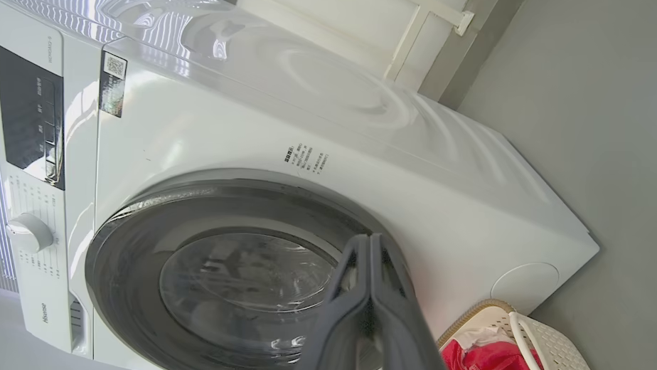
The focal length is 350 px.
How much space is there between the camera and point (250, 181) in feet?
1.343

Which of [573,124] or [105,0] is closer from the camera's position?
[105,0]

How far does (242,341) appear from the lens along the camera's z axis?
635 mm

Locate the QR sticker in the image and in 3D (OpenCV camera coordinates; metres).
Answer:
(114, 65), at (-0.217, -0.120, 0.382)

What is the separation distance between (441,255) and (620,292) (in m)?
0.267

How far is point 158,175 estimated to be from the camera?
0.441 metres

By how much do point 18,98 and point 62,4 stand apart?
4.50 inches

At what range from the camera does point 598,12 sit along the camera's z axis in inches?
27.88

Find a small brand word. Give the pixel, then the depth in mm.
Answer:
[45, 314], 599 mm

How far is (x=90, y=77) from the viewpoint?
38.9cm

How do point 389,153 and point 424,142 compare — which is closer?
point 389,153

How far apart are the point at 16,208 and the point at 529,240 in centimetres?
70.3

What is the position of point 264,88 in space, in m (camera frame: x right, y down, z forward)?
(-0.079, -0.118, 0.454)

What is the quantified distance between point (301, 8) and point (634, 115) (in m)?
1.021

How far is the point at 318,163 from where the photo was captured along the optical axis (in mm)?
423

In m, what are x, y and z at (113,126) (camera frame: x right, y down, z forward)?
(-0.238, -0.064, 0.412)

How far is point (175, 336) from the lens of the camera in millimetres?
578

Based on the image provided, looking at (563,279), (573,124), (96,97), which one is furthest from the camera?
(573,124)

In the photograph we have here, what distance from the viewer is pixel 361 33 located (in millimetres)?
1254
